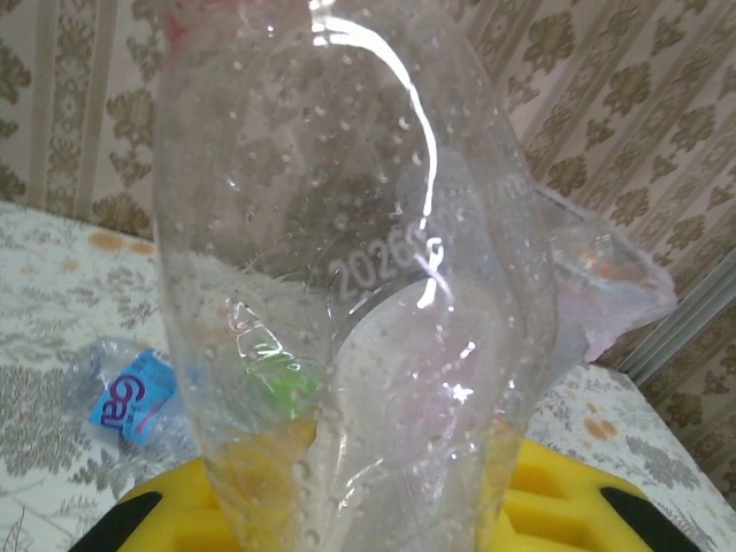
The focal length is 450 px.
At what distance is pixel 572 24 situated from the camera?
53.8 cm

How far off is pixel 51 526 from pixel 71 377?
0.130 meters

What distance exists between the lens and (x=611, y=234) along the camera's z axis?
52.5 cm

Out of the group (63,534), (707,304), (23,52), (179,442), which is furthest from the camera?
(707,304)

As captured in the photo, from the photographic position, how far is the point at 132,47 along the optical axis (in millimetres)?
477

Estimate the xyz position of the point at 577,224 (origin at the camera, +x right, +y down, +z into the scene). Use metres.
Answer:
(0.250, -0.063, 0.542)

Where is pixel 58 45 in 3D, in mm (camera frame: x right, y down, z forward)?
(-329, -242, 465)

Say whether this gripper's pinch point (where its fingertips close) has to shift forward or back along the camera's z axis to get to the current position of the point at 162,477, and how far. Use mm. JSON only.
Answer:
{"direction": "back", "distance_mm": 25}

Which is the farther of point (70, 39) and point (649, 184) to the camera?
point (649, 184)

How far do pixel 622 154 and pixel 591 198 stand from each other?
2.94 inches

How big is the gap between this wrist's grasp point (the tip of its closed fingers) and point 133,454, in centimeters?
36.0

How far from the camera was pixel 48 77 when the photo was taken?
480 mm

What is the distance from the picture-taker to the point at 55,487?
329 millimetres

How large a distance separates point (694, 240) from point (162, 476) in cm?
93.6

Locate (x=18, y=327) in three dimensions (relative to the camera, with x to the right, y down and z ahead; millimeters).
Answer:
(-333, 48, 418)

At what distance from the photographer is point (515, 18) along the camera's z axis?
52.3cm

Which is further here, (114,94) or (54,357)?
(114,94)

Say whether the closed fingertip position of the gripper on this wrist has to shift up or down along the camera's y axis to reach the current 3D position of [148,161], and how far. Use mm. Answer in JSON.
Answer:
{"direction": "up", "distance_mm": 177}

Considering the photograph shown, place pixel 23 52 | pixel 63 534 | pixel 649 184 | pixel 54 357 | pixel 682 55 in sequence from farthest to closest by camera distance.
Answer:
pixel 649 184
pixel 682 55
pixel 23 52
pixel 54 357
pixel 63 534

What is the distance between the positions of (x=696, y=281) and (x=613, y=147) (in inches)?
15.13

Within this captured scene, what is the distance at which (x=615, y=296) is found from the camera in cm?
34.5

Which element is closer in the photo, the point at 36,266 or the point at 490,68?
the point at 36,266

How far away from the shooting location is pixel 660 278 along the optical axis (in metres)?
0.427

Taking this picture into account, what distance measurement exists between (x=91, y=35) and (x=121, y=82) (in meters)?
0.049

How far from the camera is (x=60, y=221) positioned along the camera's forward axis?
1.831 feet

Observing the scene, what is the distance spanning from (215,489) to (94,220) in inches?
24.50

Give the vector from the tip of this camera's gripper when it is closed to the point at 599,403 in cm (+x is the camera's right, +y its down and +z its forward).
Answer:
(39.4, 18.5, 67.8)
